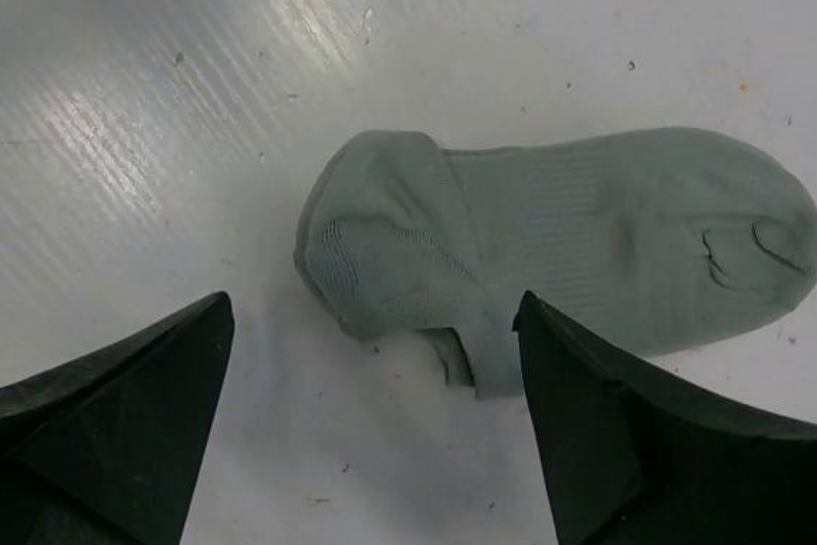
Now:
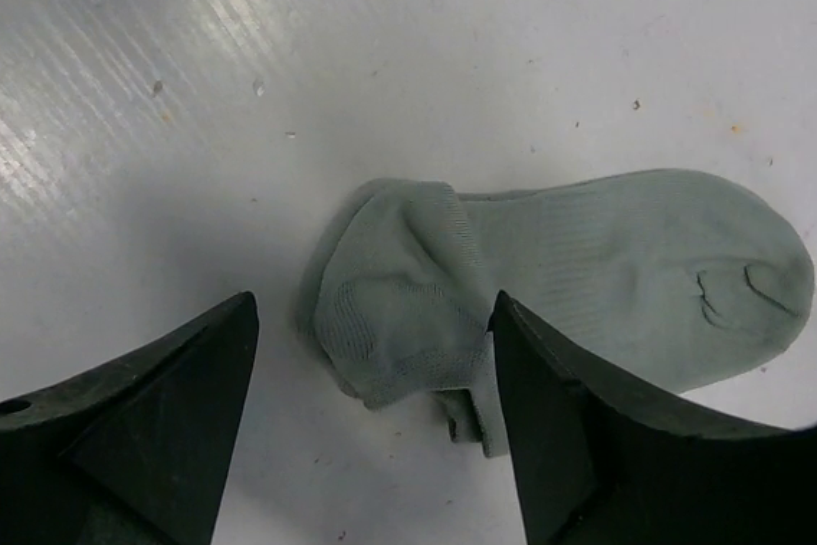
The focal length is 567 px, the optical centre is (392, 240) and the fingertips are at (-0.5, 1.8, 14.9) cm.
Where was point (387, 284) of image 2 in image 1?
[371, 226]
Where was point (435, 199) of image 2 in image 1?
[415, 148]
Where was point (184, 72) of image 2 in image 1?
[201, 44]
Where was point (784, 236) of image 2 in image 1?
[791, 192]
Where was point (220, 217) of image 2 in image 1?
[233, 167]
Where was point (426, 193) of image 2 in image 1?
[407, 143]
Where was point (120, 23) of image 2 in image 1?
[150, 5]
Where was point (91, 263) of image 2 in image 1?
[126, 206]
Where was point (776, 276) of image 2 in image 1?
[784, 234]
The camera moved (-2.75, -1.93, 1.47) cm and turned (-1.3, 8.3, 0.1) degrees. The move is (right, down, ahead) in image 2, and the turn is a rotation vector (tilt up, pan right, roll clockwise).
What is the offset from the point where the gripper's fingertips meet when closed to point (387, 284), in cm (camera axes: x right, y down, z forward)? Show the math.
Match in image 1: (371, 226)
Lens distortion: small
Corrected for the turn = (371, 226) rotated by (1.3, -8.3, -0.1) degrees = (288, 213)
Disparity in x = 288 - 387 = -99 px
Pixels from centre = 288 - 392 = -104 px
Depth = (focal length * move right - pixels from centre * move ahead) / disparity = (567 * (-2.75) - (-104) * 1.47) / (-99) = (-1559.25 - (-152.88)) / (-99) = -1406.37 / (-99) = 14.2 cm
Right of the camera = (x - centre x) * depth / focal length = (387 - 392) * 14.2 / 567 = -0.1 cm
Down from the camera = (y - centre y) * depth / focal length = (284 - 240) * 14.2 / 567 = 1.1 cm
From the fingertips = (right, down, depth) - fingertips = (-0.1, 1.1, 14.2) - (-0.5, 1.8, 14.9) = (0.4, -0.7, -0.7) cm
Between the fingers? maybe
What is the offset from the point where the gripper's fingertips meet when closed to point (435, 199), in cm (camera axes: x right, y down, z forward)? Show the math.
Match in image 1: (415, 148)
Lens distortion: small
Corrected for the turn = (415, 148) rotated by (1.3, -8.3, -0.1) degrees = (332, 134)
Disparity in x = 332 - 435 = -103 px
Pixels from centre = 332 - 392 = -60 px
Depth = (focal length * move right - pixels from centre * move ahead) / disparity = (567 * (-2.75) - (-60) * 1.47) / (-103) = (-1559.25 - (-88.2)) / (-103) = -1471.05 / (-103) = 14.3 cm
Right of the camera = (x - centre x) * depth / focal length = (435 - 392) * 14.3 / 567 = 1.1 cm
Down from the camera = (y - centre y) * depth / focal length = (199 - 240) * 14.3 / 567 = -1.0 cm
From the fingertips = (right, down, depth) - fingertips = (1.1, -1.0, 14.3) - (-0.5, 1.8, 14.9) = (1.6, -2.8, -0.6) cm
Between the fingers? no
